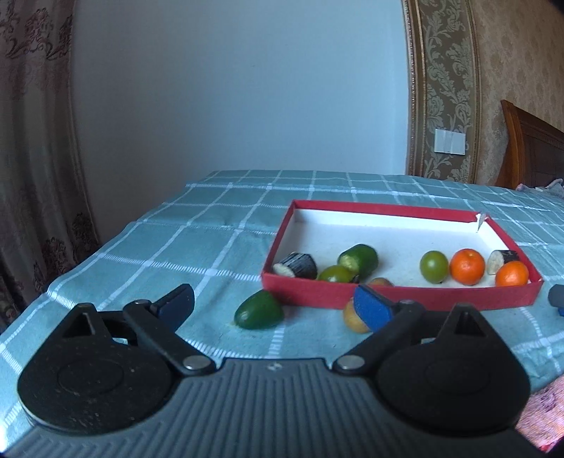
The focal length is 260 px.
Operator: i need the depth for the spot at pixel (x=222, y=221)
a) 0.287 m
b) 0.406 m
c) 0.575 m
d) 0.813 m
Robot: b
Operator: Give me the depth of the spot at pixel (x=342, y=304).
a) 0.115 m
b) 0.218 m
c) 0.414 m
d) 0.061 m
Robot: b
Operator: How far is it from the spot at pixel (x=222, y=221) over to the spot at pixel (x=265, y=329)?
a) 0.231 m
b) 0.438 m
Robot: a
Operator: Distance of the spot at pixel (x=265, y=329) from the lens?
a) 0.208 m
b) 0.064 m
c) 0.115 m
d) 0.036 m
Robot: a
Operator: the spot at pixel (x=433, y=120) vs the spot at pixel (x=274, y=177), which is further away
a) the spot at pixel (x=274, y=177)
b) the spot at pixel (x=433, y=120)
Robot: b
